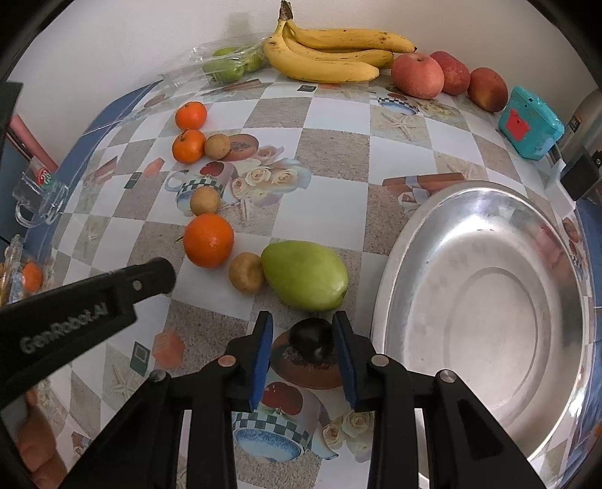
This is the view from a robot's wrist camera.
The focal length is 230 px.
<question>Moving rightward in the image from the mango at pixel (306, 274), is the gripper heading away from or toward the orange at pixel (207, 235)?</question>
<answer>away from</answer>
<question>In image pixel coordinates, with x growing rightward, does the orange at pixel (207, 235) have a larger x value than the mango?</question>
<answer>no</answer>
